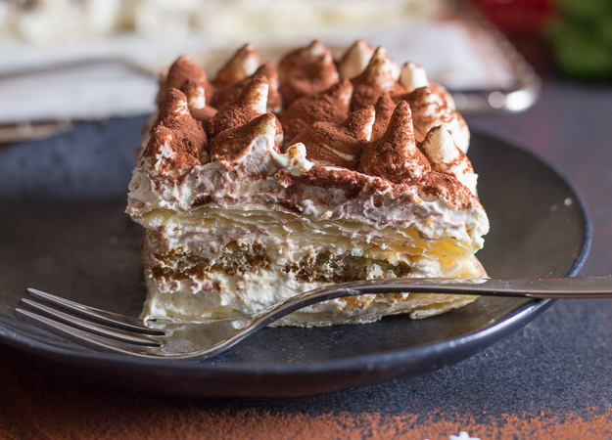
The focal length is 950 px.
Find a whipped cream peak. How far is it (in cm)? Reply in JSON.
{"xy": [175, 139], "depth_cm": 21.9}
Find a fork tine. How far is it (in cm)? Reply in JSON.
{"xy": [82, 335], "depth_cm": 20.8}
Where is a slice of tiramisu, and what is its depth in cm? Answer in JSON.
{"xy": [304, 195], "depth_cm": 21.6}
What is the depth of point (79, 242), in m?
0.27
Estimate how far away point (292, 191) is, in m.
0.22
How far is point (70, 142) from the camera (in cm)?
29.6
